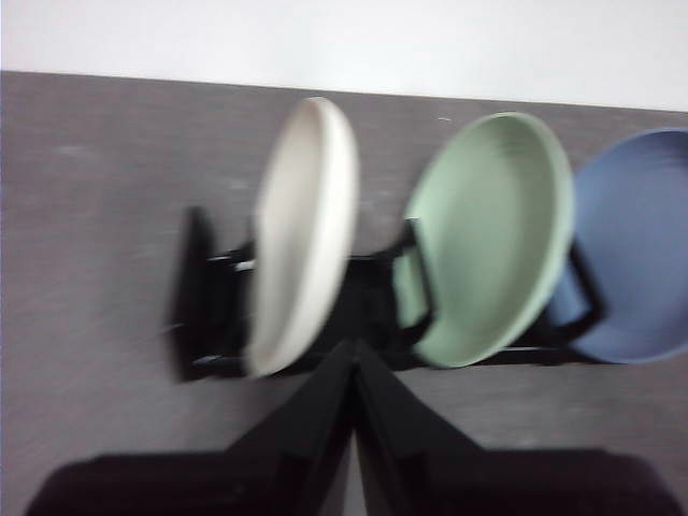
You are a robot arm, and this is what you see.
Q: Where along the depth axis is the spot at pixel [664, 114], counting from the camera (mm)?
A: 782mm
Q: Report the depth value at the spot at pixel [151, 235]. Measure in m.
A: 0.487m
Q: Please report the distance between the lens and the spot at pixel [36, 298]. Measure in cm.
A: 42.5cm
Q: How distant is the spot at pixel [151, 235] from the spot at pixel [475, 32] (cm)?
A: 48.7cm
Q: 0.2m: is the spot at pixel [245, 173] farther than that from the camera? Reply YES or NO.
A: YES
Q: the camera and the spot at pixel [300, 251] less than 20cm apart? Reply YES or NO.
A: NO
